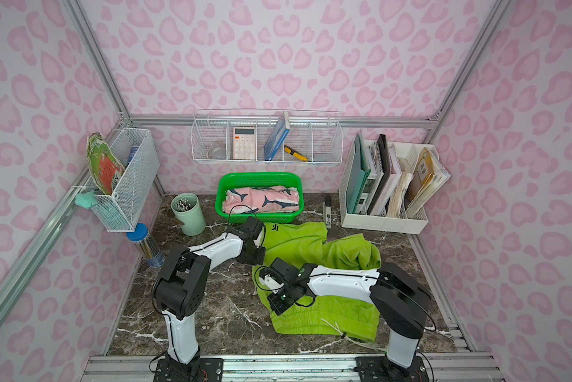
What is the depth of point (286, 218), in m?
1.067
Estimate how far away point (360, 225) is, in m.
1.081
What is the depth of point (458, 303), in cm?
91.8
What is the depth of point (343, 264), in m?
0.947
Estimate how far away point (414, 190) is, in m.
1.057
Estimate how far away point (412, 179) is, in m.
1.011
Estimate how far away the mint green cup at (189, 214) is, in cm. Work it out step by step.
Edges: (177, 219), (201, 210)
Actual size ≈ 10.9 cm
Size in the image = √((201 − 177)² + (219 − 210)²) = 26 px
Focal length ≈ 250 px
Depth = focal length × actual size / size in the image = 250 × 10.9 / 26 = 104.8 cm
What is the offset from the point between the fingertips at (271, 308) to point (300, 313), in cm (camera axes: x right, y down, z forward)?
9.8, 1.0, -1.7
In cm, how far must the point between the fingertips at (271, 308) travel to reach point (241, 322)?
11.2
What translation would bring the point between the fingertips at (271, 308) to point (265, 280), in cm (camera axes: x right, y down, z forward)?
-1.9, -11.0, -3.9
